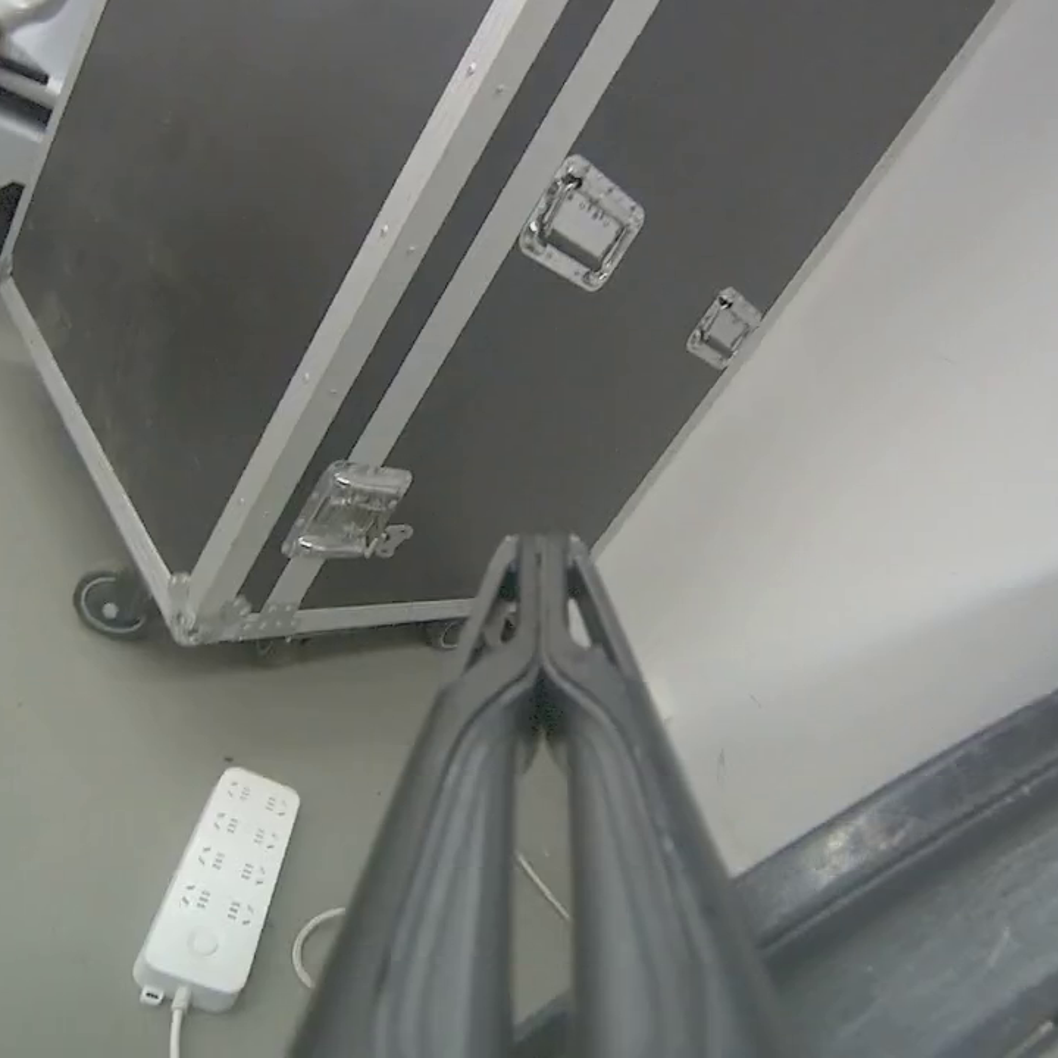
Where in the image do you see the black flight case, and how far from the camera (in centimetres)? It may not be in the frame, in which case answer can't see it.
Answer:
column 350, row 249, 63.6cm
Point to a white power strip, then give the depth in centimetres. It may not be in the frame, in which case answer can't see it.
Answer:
column 219, row 888, 69.4cm
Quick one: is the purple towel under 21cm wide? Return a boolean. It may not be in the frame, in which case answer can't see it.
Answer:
can't see it
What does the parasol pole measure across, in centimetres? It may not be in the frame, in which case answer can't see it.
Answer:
can't see it
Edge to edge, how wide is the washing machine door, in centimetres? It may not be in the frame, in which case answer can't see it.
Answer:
can't see it
